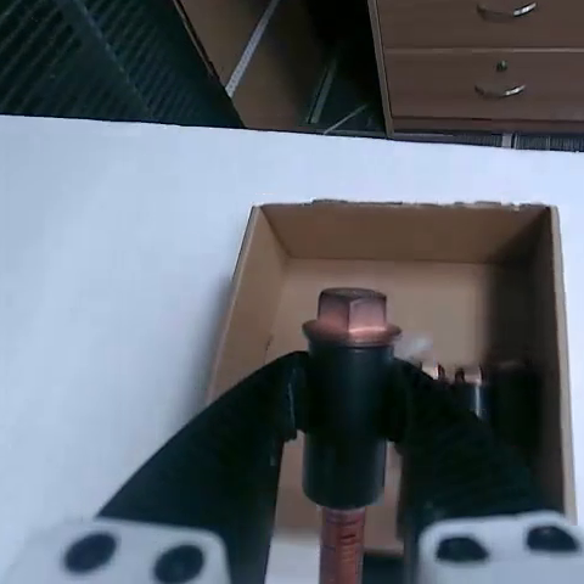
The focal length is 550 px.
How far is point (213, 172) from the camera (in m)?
0.38
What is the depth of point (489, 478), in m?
0.09
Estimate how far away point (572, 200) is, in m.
0.32
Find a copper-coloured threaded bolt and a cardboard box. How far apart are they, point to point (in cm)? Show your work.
Copper-coloured threaded bolt: pixel (343, 526), depth: about 13.5 cm
Cardboard box: pixel (470, 274), depth: about 30.6 cm
Difference across the image: about 9.2 cm
Depth difference = 30.6 - 13.5 = 17.1 cm
Total distance = sqrt(difference across the image^2 + depth difference^2) = sqrt(9.2^2 + 17.1^2) = 19.4 cm
